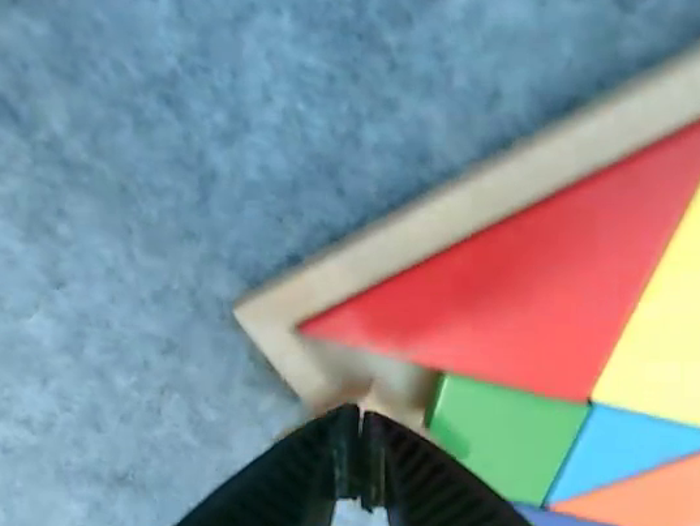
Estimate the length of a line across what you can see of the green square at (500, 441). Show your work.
Real size ≈ 3.3 cm
Edges: (431, 426), (565, 455)
Size in the image = sqrt((565 - 431)^2 + (455 - 426)^2) = 137 px
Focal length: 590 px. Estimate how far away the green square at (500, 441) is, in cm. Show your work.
Distance = focal length * real size / size in the image = 590 * 3.3 / 137 = 14.2 cm
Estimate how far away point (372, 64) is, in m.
0.112
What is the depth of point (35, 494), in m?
0.181
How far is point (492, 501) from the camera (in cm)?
9.6
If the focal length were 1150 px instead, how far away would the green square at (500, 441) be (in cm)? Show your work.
Distance = focal length * real size / size in the image = 1150 * 3.3 / 137 = 27.7 cm
